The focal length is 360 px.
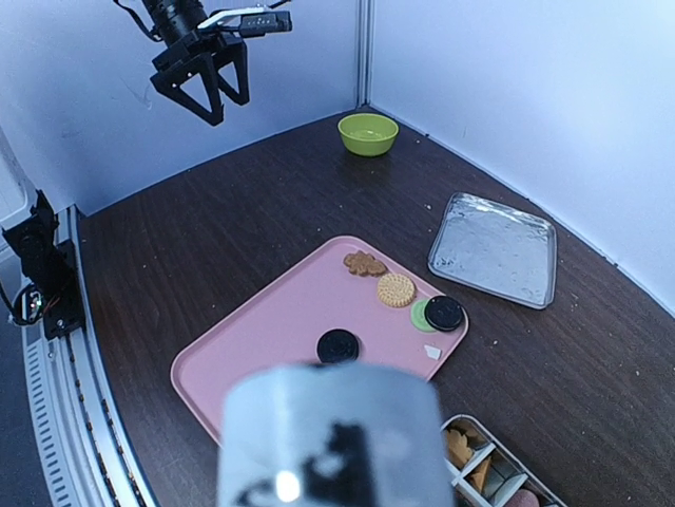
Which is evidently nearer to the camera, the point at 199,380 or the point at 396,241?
the point at 199,380

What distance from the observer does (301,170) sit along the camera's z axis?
0.633m

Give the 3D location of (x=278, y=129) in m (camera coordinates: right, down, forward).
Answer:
(-0.148, -0.280, 0.787)

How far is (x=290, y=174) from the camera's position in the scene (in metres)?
0.623

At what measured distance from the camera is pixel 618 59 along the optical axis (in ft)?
1.189

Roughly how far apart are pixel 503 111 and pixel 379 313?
44.5 centimetres

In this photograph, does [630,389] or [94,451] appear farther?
[630,389]

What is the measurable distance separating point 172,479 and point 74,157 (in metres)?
0.579

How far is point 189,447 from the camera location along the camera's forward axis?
0.308 meters

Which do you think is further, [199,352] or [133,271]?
[133,271]

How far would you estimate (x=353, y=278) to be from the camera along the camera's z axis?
462 mm

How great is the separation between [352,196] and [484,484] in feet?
1.488

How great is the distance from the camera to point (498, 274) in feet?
1.535

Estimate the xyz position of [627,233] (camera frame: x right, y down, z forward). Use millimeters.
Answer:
(477, -28, 469)

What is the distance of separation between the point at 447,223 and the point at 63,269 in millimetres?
593

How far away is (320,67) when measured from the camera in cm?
74.3

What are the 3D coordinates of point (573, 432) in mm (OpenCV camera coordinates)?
(261, 205, 311)

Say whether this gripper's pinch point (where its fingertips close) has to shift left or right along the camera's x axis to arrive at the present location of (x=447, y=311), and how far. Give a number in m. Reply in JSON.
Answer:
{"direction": "right", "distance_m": 0.121}

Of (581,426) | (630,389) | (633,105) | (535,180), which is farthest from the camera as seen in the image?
(535,180)

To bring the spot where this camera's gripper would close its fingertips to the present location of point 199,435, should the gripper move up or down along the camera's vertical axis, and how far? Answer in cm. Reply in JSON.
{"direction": "down", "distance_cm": 13.8}

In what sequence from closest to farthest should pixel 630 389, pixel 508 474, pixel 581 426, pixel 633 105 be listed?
pixel 508 474 < pixel 581 426 < pixel 630 389 < pixel 633 105

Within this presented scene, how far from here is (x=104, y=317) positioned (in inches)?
16.13

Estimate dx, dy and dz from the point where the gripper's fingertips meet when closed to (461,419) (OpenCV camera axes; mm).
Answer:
(108, 101, 201)

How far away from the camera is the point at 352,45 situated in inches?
29.76

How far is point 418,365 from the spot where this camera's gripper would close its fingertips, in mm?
305

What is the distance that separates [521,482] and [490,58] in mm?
637

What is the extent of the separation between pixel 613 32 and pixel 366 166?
48.7 centimetres
